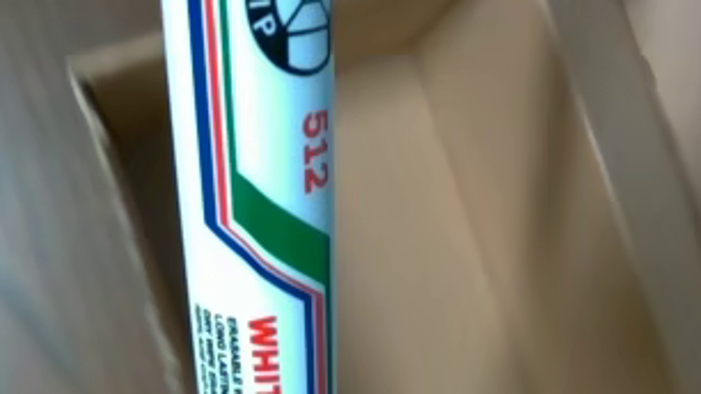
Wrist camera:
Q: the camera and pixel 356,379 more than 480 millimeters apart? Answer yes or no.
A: no
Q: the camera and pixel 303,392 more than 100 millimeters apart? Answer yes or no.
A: no
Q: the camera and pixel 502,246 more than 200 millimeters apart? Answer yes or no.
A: yes
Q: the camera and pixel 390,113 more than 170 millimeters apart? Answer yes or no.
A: yes
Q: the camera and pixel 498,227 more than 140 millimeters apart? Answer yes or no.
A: yes
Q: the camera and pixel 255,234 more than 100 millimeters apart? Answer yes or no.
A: no
